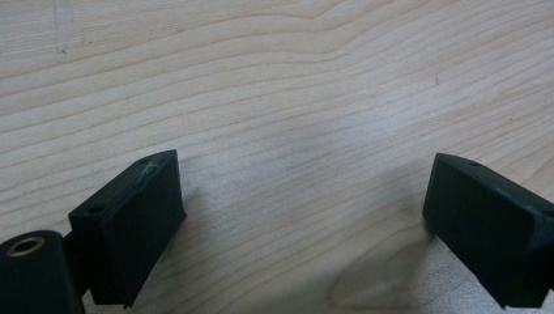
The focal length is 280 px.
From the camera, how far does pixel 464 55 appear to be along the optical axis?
0.13m

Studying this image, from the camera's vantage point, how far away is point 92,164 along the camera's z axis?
0.11 metres

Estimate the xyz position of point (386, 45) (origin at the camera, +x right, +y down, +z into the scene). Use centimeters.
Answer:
(5.2, -5.3, 13.5)

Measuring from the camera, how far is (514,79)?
0.412ft

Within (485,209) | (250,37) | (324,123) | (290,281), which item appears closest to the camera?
(485,209)

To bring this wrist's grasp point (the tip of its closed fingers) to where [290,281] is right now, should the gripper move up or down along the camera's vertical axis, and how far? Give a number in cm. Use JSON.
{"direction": "down", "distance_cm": 3.2}

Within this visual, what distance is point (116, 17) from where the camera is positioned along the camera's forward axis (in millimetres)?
143

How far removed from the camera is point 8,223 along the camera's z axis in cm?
9.8

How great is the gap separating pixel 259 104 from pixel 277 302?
75 millimetres

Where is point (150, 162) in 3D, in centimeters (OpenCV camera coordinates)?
(-3.4, 0.2, 7.7)

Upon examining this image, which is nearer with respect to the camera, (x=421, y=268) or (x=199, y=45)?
(x=421, y=268)

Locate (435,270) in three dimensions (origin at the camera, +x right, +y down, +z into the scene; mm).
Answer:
(51, 36, 91)

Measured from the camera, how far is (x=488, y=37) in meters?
0.14

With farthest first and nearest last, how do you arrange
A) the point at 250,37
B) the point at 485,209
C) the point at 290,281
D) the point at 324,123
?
1. the point at 250,37
2. the point at 324,123
3. the point at 290,281
4. the point at 485,209

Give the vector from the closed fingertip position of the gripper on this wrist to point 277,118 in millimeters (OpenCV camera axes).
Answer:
(-9, -23, 3)

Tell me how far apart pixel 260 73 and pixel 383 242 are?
0.278 ft

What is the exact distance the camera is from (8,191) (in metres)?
0.10

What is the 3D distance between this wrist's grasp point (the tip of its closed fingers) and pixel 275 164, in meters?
0.01

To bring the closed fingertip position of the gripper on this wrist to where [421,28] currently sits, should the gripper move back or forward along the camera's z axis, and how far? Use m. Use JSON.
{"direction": "forward", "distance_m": 0.026}

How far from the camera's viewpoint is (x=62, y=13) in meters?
0.14

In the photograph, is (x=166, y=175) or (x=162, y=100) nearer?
(x=166, y=175)

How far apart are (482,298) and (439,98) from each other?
0.253 feet

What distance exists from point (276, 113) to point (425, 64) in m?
0.07

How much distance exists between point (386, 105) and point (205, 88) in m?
0.08

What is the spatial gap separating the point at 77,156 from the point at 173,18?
8.1 centimetres

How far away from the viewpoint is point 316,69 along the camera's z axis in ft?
0.42

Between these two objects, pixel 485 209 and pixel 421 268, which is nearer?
pixel 485 209
